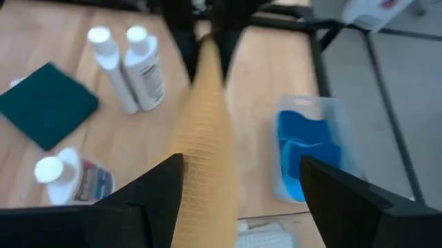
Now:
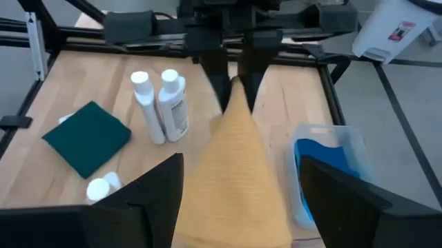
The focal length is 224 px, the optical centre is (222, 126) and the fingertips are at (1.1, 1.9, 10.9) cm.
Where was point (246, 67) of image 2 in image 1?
[220, 24]
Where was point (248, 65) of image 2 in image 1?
[223, 20]
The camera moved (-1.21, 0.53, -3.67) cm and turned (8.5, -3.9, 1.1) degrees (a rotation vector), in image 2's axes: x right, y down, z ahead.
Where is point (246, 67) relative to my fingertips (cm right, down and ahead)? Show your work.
Match in image 1: (220, 24)
Lens distortion: small
Corrected for the turn = (220, 24) rotated by (-8.5, 3.9, -1.1) degrees = (233, 62)
Parallax in x = 233 − 246 = -13 px
Pixels from centre = 233 − 222 = 11 px
Depth = (focal length × move right − pixels from centre × move ahead) / parallax = (224 × (-1.21) − 11 × (-3.67)) / (-13) = (-271.04 − (-40.37)) / (-13) = -230.67 / (-13) = 17.7 cm
Right of the camera = (x − centre x) × depth / focal length = (246 − 222) × 17.7 / 224 = 1.9 cm
Down from the camera = (y − centre y) × depth / focal length = (67 − 126) × 17.7 / 224 = -4.7 cm
From the fingertips = (right, down, depth) − fingertips = (1.9, -4.7, 17.7) − (1.1, 1.9, 10.9) = (0.8, -6.6, 6.8) cm
Between the fingers? no
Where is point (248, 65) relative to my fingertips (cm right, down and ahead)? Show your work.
Match in image 1: (223, 20)
Lens distortion: small
Corrected for the turn = (223, 20) rotated by (-8.5, 3.9, -1.1) degrees = (236, 58)
Parallax in x = 236 − 248 = -12 px
Pixels from centre = 236 − 222 = 14 px
Depth = (focal length × move right − pixels from centre × move ahead) / parallax = (224 × (-1.21) − 14 × (-3.67)) / (-12) = (-271.04 − (-51.38)) / (-12) = -219.66 / (-12) = 18.3 cm
Right of the camera = (x − centre x) × depth / focal length = (248 − 222) × 18.3 / 224 = 2.1 cm
Down from the camera = (y − centre y) × depth / focal length = (65 − 126) × 18.3 / 224 = -5.0 cm
From the fingertips = (right, down, depth) − fingertips = (2.1, -5.0, 18.3) − (1.1, 1.9, 10.9) = (1.0, -6.9, 7.4) cm
Between the fingers? no
